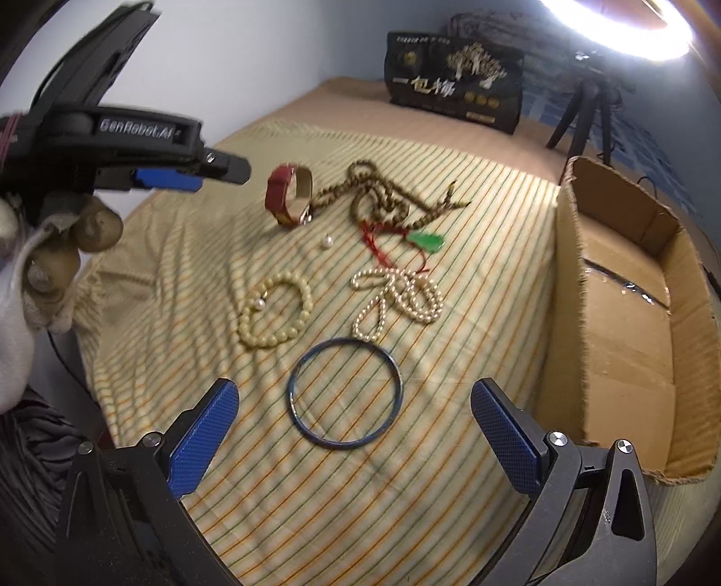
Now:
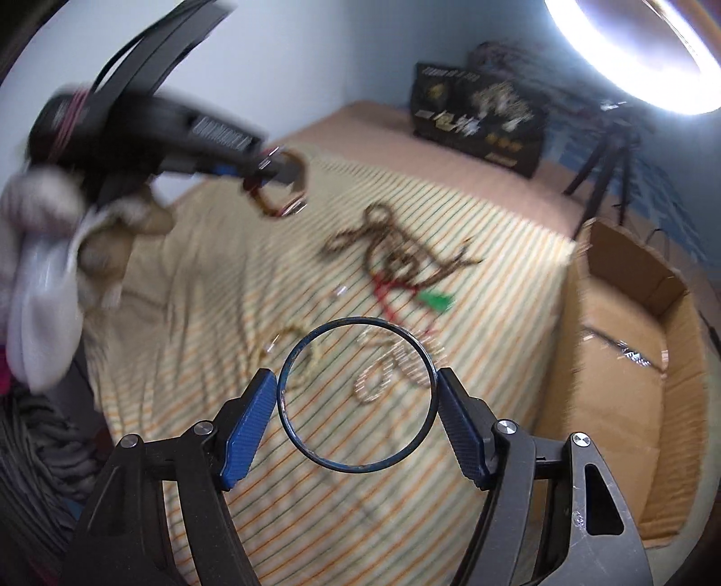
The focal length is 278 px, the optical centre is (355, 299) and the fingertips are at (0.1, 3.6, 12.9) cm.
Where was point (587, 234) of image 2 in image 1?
[570, 168]
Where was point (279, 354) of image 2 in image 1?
[270, 308]
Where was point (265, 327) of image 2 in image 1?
[255, 284]
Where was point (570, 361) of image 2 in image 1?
[572, 296]
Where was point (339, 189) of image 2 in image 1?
[321, 153]
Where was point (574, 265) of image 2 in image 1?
[562, 204]
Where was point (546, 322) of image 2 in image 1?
[541, 258]
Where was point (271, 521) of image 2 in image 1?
[273, 488]
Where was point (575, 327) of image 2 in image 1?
[571, 261]
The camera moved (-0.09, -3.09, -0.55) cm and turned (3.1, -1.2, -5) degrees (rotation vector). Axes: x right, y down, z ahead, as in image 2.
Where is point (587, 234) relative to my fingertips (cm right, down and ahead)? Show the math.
Match in image 1: (570, 168)
Lens distortion: too large to triangulate
Depth: about 17.3 cm
Right of the camera: about 20.2 cm
Down from the camera: about -5.7 cm
Offset = (right, down, depth) - fingertips = (20.2, -5.7, 17.3) - (0.1, 3.6, 12.9) = (20.1, -9.3, 4.4) cm
Between the fingers? no
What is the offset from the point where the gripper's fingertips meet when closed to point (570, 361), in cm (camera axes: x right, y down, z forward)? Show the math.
Match in image 1: (572, 296)
Lens distortion: too large to triangulate
Depth: about 12.3 cm
Right of the camera: about 12.6 cm
Down from the camera: about 3.6 cm
Offset = (right, down, depth) - fingertips = (12.6, 3.6, 12.3) - (0.1, 3.6, 12.9) = (12.5, 0.0, -0.6) cm
Between the fingers? no
